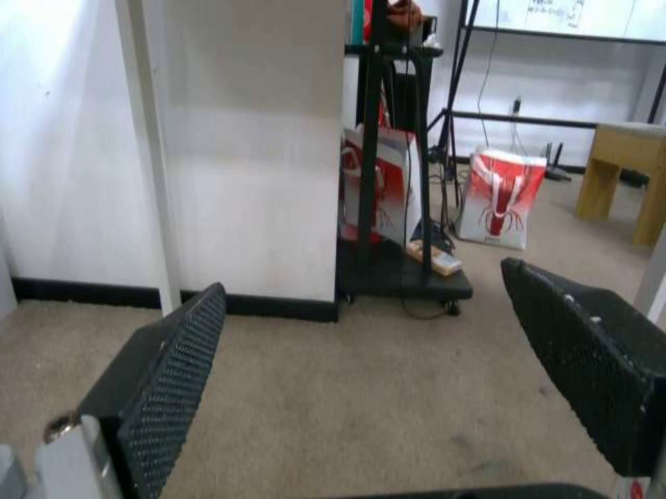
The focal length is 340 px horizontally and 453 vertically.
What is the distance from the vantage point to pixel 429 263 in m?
1.05

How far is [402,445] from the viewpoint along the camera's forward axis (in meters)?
0.66

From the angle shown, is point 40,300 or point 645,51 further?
point 645,51

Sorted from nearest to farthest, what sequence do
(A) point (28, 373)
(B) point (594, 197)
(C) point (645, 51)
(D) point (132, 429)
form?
(D) point (132, 429) < (A) point (28, 373) < (B) point (594, 197) < (C) point (645, 51)

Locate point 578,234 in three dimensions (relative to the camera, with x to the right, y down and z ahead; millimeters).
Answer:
(1236, -82, 1707)

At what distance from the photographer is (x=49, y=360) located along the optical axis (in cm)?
78.2

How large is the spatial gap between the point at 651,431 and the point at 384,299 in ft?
3.33

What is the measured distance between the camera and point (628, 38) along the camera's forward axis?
236.8 centimetres

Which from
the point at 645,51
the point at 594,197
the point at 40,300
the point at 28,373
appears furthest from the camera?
the point at 645,51

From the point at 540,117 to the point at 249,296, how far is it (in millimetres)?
2833

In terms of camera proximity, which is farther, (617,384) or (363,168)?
(363,168)

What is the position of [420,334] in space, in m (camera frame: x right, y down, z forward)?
(0.238, 0.165, 0.947)

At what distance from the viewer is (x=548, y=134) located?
2.75 meters

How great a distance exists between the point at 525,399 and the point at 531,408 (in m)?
0.02

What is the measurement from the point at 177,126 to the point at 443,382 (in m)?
0.79

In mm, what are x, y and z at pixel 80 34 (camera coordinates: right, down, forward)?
(-579, -379, 753)

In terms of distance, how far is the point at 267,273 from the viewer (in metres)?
0.93

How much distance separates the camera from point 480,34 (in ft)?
8.50

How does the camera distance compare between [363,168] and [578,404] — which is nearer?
[578,404]

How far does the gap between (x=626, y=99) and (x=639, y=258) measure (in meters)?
1.85

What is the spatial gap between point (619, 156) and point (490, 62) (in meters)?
1.26

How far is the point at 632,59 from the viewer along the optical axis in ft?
8.68

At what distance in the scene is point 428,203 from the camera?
98.8 centimetres
